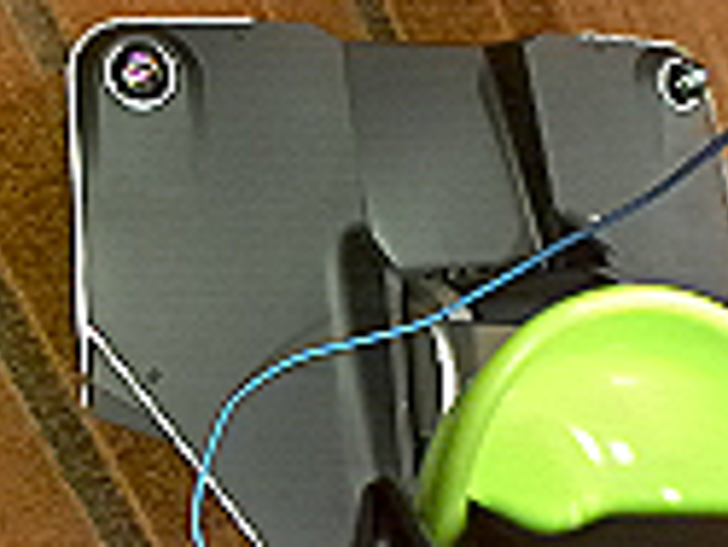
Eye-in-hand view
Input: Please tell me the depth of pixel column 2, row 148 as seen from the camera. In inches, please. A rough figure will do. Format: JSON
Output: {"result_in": 24}
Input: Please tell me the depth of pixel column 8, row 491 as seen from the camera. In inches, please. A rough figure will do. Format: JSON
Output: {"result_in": 24}
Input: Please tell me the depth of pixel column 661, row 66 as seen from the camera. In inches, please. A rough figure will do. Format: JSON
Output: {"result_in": 23}
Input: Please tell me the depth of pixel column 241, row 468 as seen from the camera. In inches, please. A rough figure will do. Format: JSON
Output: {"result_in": 14}
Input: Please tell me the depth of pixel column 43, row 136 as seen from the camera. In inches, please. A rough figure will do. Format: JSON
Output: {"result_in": 24}
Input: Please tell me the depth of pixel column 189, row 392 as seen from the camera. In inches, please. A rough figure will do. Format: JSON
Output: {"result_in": 15}
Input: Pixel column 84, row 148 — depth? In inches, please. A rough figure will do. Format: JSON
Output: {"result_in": 15}
